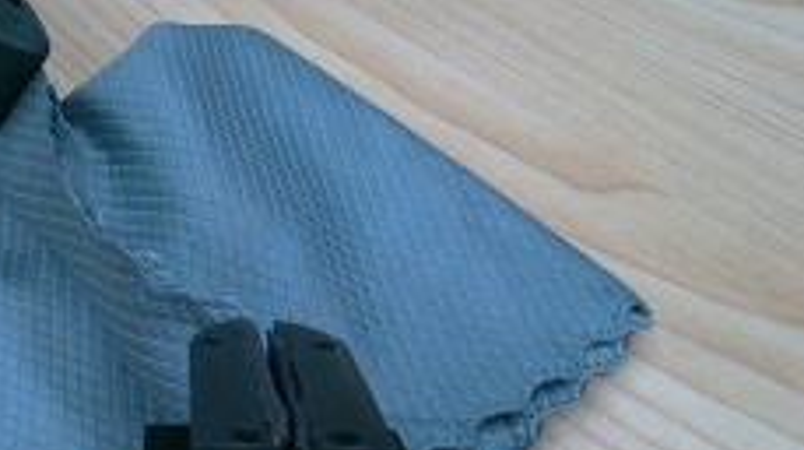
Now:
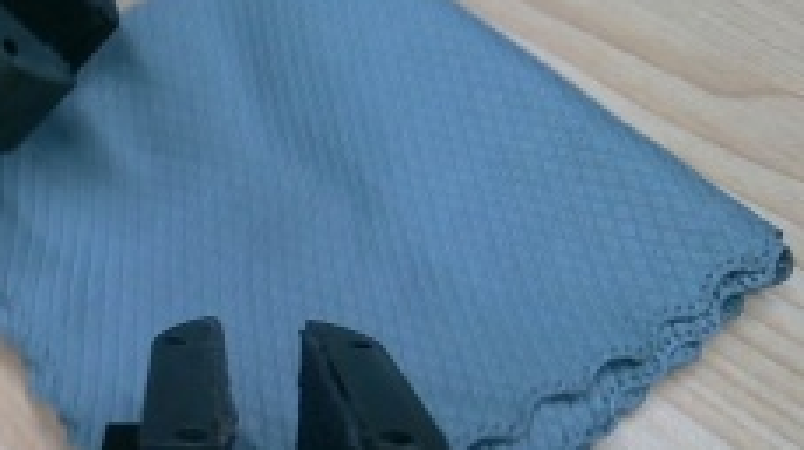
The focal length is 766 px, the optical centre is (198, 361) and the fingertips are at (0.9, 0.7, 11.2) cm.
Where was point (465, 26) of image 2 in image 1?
[367, 109]
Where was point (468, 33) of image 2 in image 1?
[371, 115]
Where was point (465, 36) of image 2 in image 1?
[369, 117]
